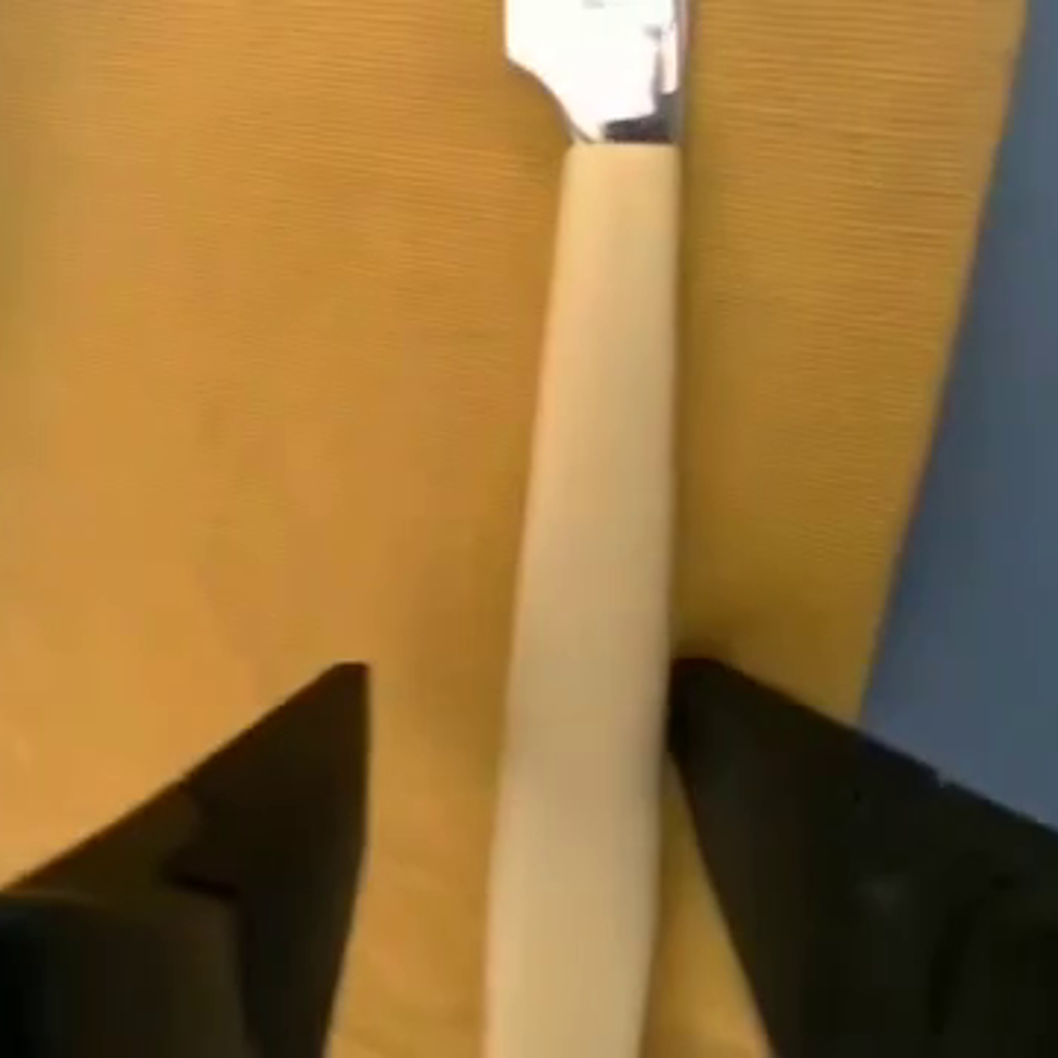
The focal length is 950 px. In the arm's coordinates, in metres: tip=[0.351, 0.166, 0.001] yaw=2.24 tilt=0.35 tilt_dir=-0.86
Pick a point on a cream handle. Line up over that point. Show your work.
Cream handle: pixel (589, 592)
Where the gripper would land: (523, 695)
Offset right in the image ≈ 0.009 m
Offset up in the image ≈ 0.020 m
Image right, in the arm's axes = (cos(yaw), sin(yaw)) = (cos(2.24), sin(2.24)) = (-0.620, 0.784)
Image up, in the arm's axes = (-sin(yaw), cos(yaw)) = (-0.784, -0.620)
Move = offset right × image right + offset up × image up = 0.009 × (-0.620, 0.784) + 0.020 × (-0.784, -0.620) = (-0.021, -0.005) m
New position = tip + move = (0.351, 0.166) + (-0.021, -0.005) = (0.330, 0.161) m
Distance to move = √((-0.021)² + (-0.005)²) = 0.022 m
Lined up before moving (within 0.02 m)? 0.022 ≥ 0.02, so no
